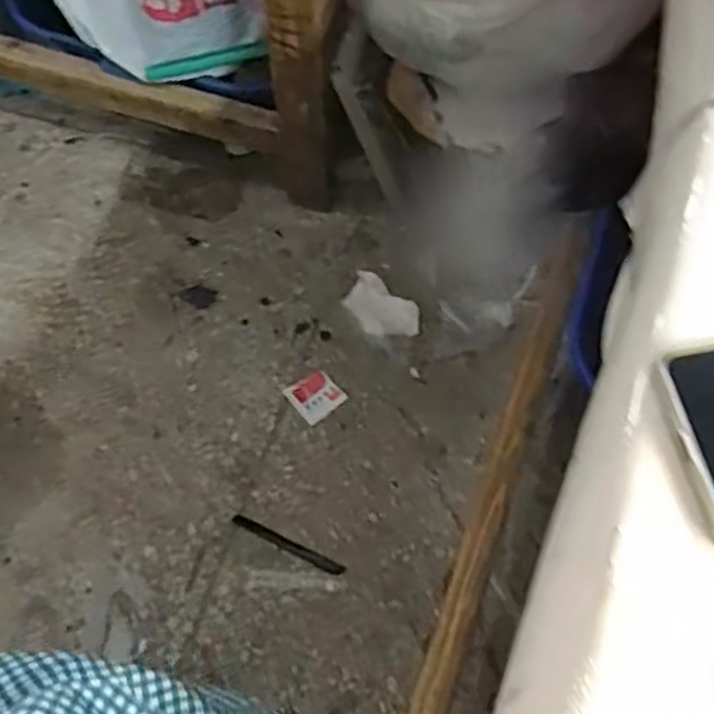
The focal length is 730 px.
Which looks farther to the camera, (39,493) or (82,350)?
(82,350)

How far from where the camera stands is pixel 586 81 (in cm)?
90.5

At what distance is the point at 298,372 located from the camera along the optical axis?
3.345 ft

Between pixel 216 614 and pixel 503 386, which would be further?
pixel 503 386

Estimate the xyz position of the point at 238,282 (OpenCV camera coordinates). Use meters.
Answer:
(-0.174, -0.109, 1.075)

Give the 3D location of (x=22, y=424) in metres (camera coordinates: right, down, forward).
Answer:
(-0.448, 0.090, 0.982)

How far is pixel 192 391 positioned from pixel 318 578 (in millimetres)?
304

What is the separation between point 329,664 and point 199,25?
85.0cm

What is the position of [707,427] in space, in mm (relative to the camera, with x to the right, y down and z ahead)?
(128, 26, 267)

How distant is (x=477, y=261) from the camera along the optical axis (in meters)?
1.05

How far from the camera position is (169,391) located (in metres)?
1.00

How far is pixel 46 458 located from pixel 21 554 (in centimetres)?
12.4

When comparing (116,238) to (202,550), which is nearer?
(202,550)

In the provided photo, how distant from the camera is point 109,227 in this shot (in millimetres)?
1114

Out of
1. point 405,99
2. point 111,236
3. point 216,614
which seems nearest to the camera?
point 216,614

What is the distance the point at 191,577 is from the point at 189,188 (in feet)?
1.96

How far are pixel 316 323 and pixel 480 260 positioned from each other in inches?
9.90

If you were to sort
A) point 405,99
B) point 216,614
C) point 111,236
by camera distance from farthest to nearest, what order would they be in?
point 111,236 → point 405,99 → point 216,614

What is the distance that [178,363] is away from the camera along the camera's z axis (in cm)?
101.5

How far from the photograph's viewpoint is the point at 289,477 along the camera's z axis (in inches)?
37.54

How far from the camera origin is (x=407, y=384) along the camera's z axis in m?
1.01

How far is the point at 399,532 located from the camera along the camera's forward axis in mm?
922

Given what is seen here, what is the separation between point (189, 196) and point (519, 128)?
51.6 cm
